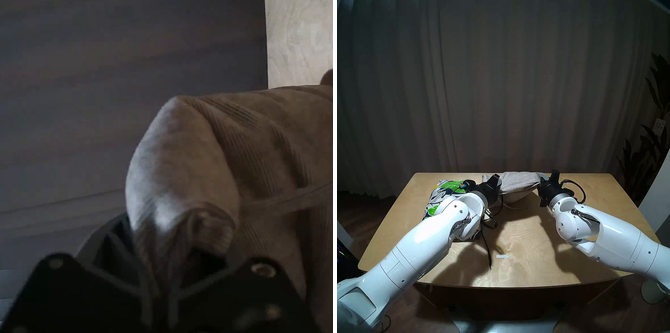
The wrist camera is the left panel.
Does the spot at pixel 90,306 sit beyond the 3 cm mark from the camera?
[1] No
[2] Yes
[2]

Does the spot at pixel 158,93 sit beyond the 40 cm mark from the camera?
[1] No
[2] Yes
[2]

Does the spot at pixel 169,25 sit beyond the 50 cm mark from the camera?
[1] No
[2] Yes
[2]

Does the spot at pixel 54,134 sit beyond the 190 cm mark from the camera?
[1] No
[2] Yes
[1]

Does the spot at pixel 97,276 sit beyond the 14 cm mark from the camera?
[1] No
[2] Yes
[1]

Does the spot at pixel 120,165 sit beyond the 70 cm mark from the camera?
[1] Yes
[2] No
[1]

